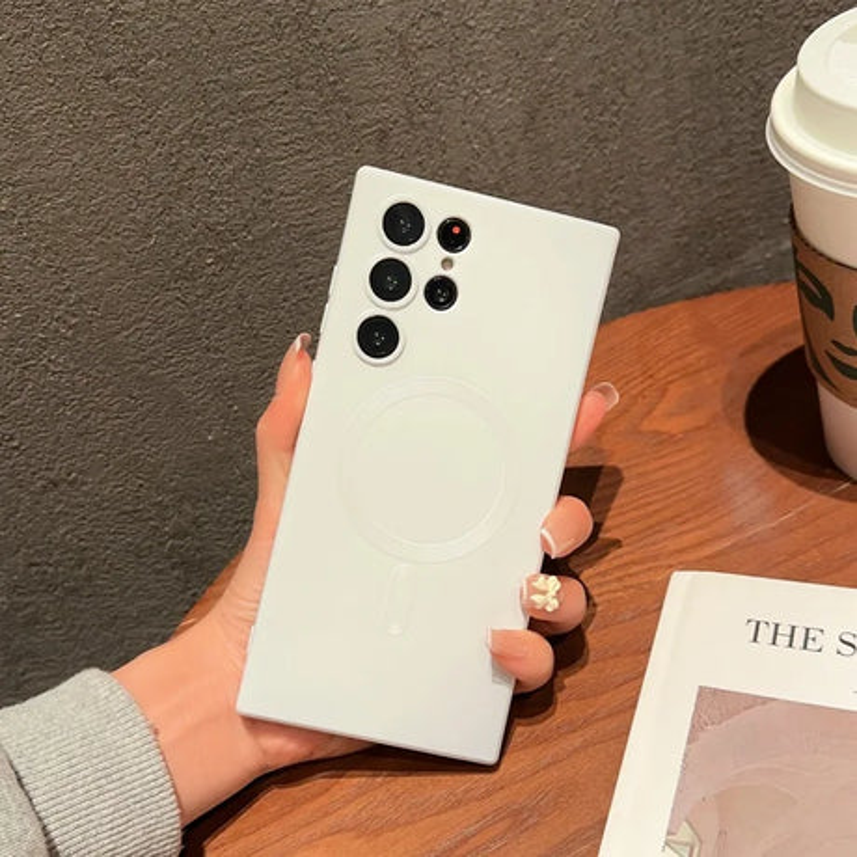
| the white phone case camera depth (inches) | 24 |
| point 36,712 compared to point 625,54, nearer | point 36,712 |
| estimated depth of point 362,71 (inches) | 27 |
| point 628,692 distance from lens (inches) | 24 |
